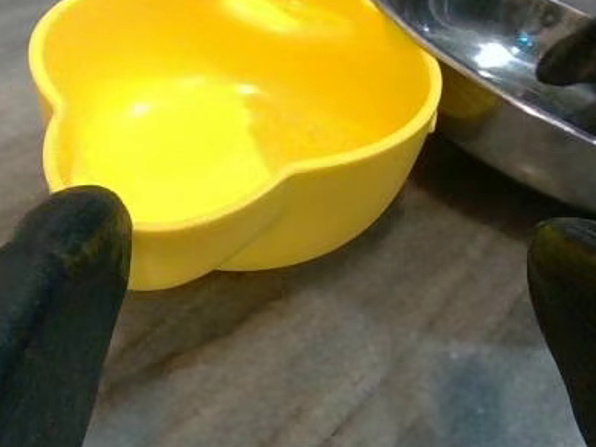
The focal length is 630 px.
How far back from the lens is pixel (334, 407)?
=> 15.0 cm
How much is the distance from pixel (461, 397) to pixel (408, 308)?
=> 2.8 cm
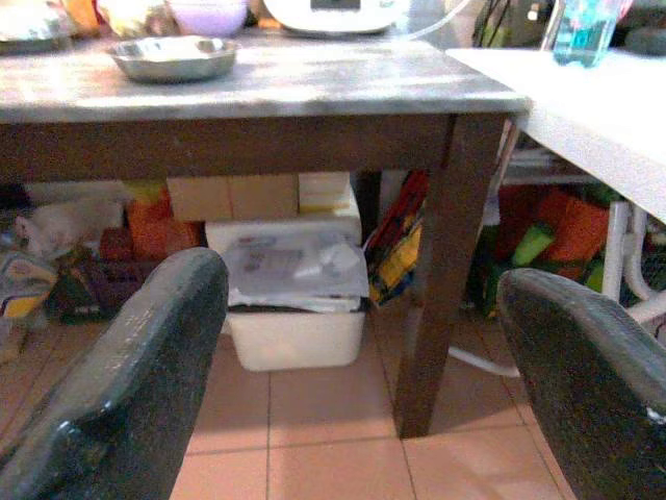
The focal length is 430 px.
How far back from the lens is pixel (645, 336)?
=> 6.8 cm
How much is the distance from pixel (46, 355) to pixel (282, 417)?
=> 63.6 cm
